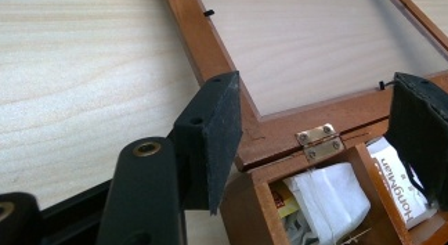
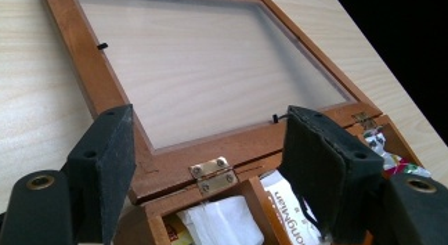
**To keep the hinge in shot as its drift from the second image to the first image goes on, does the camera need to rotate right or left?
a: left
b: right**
b: right

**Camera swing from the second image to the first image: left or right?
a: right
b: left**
b: left

